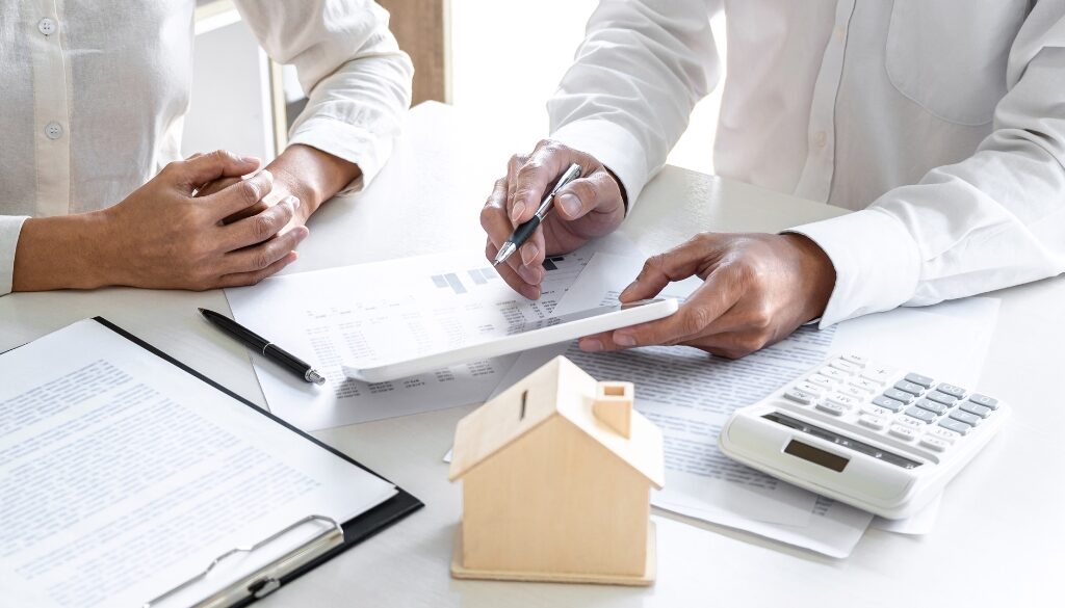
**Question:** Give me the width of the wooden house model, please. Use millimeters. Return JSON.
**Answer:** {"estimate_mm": 115}

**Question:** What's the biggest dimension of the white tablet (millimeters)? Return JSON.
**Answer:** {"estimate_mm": 223}

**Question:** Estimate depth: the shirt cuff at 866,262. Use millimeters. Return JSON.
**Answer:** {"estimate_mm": 1141}

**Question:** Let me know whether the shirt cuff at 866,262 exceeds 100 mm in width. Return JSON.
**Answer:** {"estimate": false}

